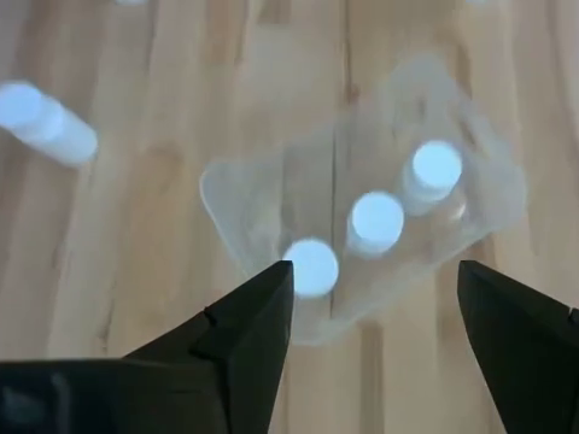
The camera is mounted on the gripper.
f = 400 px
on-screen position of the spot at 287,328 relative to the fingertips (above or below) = below
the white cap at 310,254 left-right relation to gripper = left
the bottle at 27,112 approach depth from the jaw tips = 19.3 cm
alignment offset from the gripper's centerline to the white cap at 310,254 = 3.5 cm to the left, 5.9 cm down
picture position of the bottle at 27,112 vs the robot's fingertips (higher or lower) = higher
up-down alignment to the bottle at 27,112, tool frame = 2.7 cm up
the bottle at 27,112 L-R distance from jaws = 24.2 cm to the left
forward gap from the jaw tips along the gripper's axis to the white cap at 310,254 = 13.7 cm
